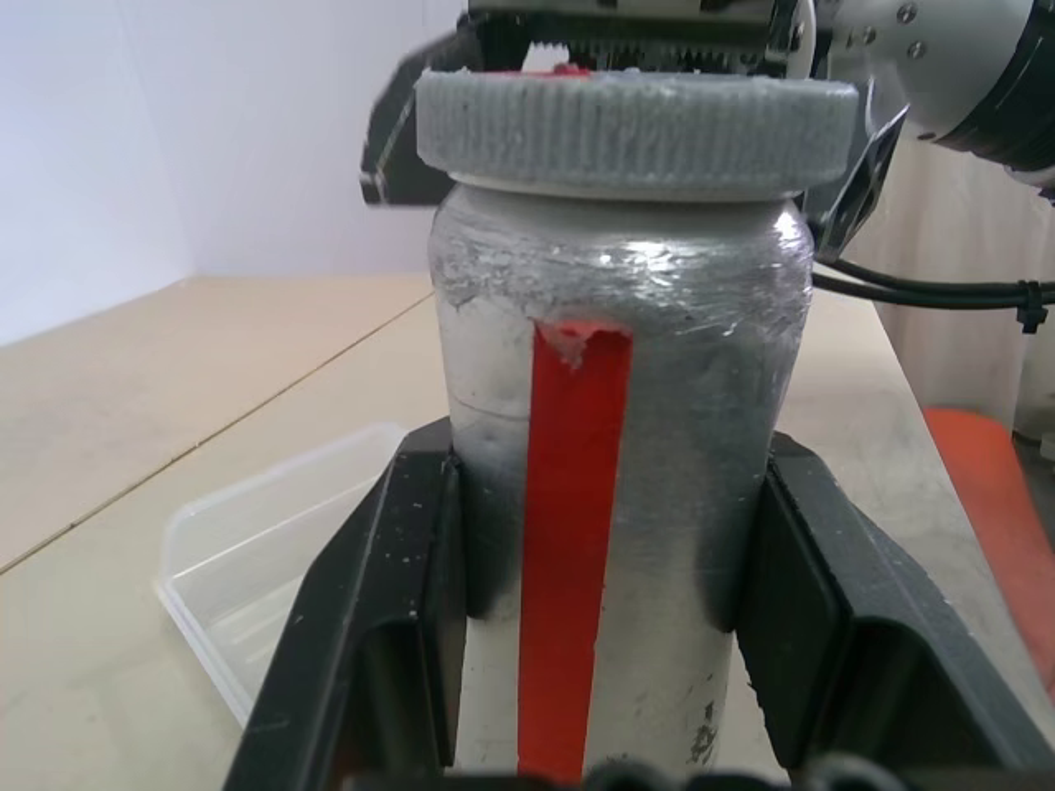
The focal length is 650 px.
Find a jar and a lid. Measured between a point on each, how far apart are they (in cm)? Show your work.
Jar: at (614, 478), depth ≈ 6.7 cm
Lid: at (635, 129), depth ≈ 5.8 cm
Offset in the image plane ≈ 3.2 cm
Depth offset = 6.7 − 5.8 = 0.9 cm
Straight-line distance = √(offset in the image plane² + depth offset²) = √(3.2² + 0.9²) = 3.3 cm
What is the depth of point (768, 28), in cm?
12.9
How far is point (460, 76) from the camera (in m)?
0.062
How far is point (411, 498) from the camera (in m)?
0.071
